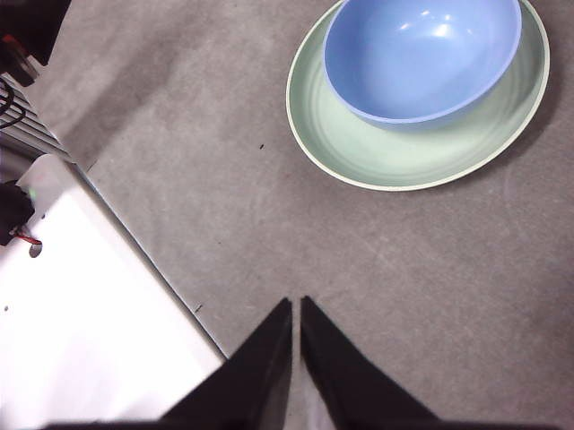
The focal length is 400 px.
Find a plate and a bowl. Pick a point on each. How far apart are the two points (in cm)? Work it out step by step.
Plate: pixel (395, 152), depth ≈ 32.6 cm
Bowl: pixel (421, 55), depth ≈ 34.0 cm
Offset in the image plane ≈ 8.7 cm
Depth offset = 34.0 − 32.6 = 1.4 cm
Distance = √(offset in the image plane² + depth offset²) = √(8.7² + 1.4²) = 8.8 cm
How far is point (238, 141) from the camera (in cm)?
39.0
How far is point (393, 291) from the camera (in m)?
0.299
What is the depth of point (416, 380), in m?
0.277
